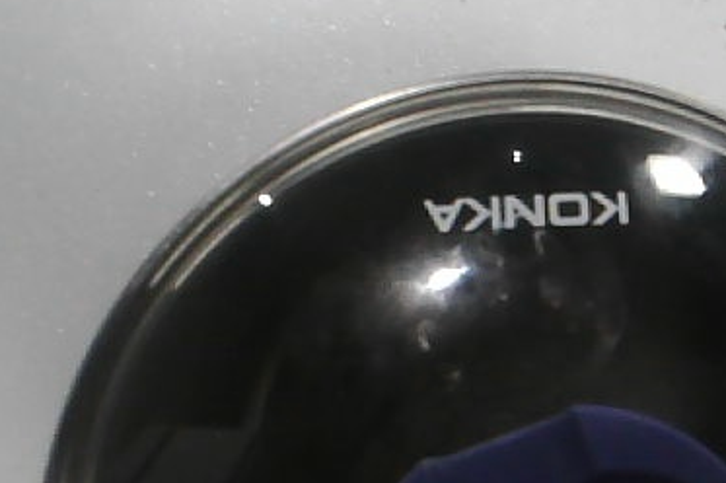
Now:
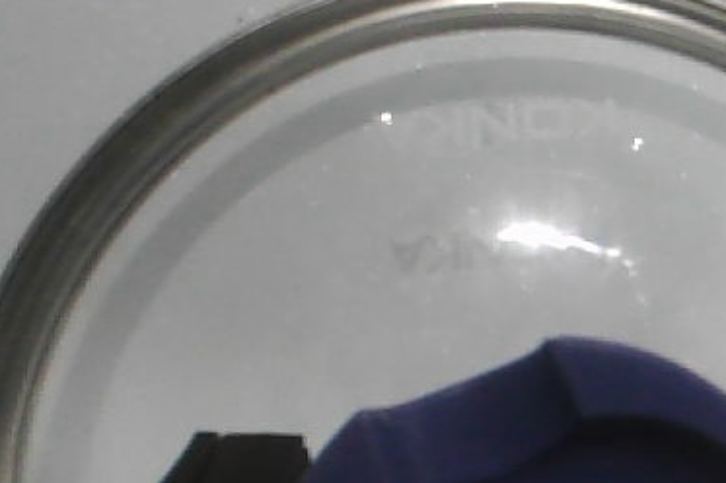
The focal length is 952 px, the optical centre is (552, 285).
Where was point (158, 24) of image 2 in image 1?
out of view
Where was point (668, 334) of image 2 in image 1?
out of view
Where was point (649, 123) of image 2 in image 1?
out of view
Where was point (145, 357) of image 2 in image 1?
out of view
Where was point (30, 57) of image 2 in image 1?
out of view
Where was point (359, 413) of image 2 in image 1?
on the gripper
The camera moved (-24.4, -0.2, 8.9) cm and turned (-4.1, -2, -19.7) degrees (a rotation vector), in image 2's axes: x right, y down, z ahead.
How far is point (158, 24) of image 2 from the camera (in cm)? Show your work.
In image 1: out of view, so can't triangulate
Estimated depth ≈ 16.9 cm
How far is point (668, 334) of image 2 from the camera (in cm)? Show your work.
In image 1: out of view, so can't triangulate
Estimated depth ≈ 16.8 cm
